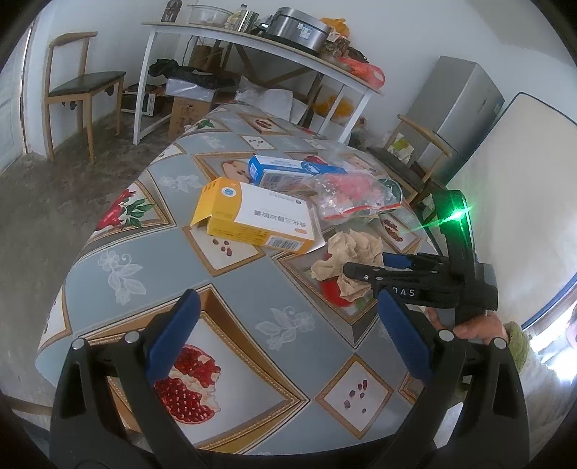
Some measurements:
Prompt: How far is the surface at <108, 237> from where the picture was taken? Roughly is fine.
Response: Relative to the camera, the surface at <108, 237> sits at a depth of 0.16 meters.

Prompt: Report the depth value at the surface at <237, 340>. Roughly is fine.
Response: The image puts the surface at <237, 340> at a depth of 0.16 meters.

Prompt: what is distance of the surface at <164, 280> to the camera
Roughly is fine.
Response: From the viewpoint of this photo, the surface at <164, 280> is 0.17 meters away.

